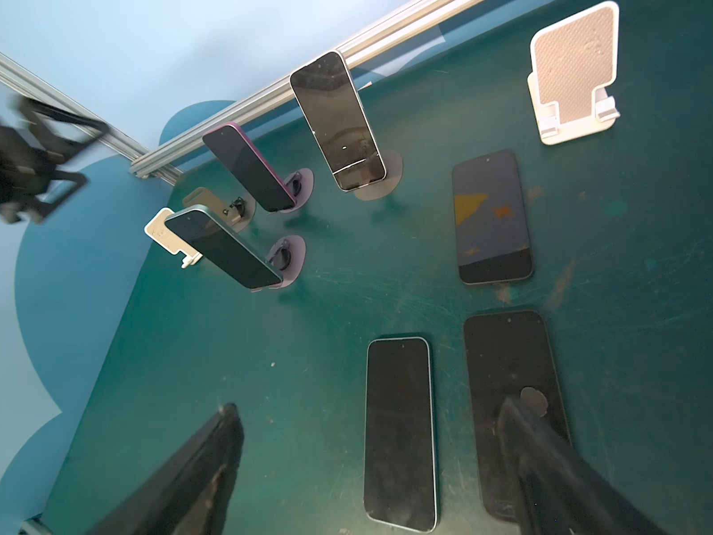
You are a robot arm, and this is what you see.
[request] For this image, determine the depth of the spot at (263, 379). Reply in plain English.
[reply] It's about 16.3 inches away.
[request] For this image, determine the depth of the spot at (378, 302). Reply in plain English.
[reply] It's about 14.2 inches away.
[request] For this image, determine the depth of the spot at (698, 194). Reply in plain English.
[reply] It's about 9.3 inches away.
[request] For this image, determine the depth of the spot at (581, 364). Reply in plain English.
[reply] It's about 9.5 inches away.
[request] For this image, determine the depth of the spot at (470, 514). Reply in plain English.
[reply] It's about 9.9 inches away.
